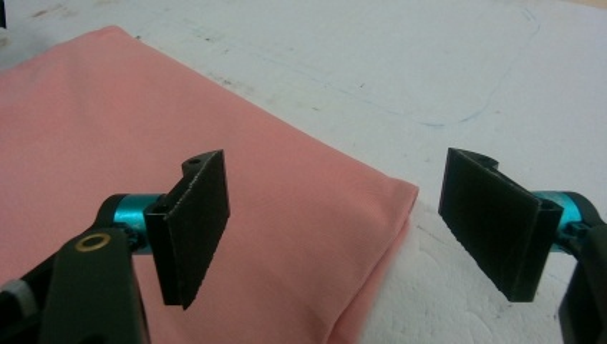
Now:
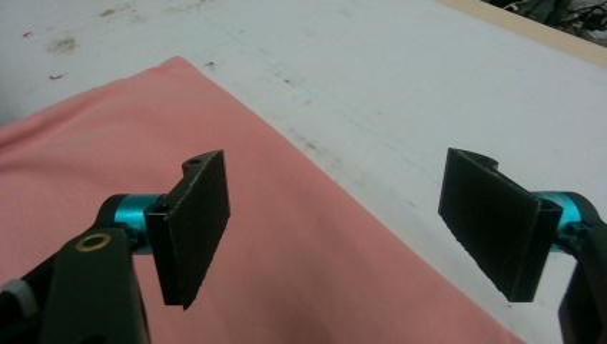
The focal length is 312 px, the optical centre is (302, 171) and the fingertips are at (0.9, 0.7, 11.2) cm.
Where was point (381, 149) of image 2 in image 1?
[291, 75]
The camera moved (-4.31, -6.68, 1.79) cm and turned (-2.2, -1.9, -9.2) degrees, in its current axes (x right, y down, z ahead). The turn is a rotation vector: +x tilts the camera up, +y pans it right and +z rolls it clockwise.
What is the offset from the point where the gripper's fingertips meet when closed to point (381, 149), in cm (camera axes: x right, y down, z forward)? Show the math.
Same point in image 1: (291, 75)
Lens distortion: small
Without the rotation = (291, 75) rotated by (2.2, 1.9, 9.2) degrees = (318, 62)
Disparity in y = 62 - 149 = -87 px
Pixels from centre = 62 - 171 = -109 px
Depth = (focal length · move down - pixels from centre · move ahead) / disparity = (312 · (-6.68) - (-109) · 1.79) / (-87) = (-2084.16 - (-195.11)) / (-87) = -1889.05 / (-87) = 21.7 cm
Right of the camera = (x - centre x) · depth / focal length = (381 - 302) · 21.7 / 312 = 5.5 cm
Down from the camera = (y - centre y) · depth / focal length = (149 - 171) · 21.7 / 312 = -1.5 cm
Offset = (right, down, depth) - fingertips = (5.5, -1.5, 21.7) - (0.9, 0.7, 11.2) = (4.6, -2.2, 10.5) cm
Is that point where the fingertips would close? no
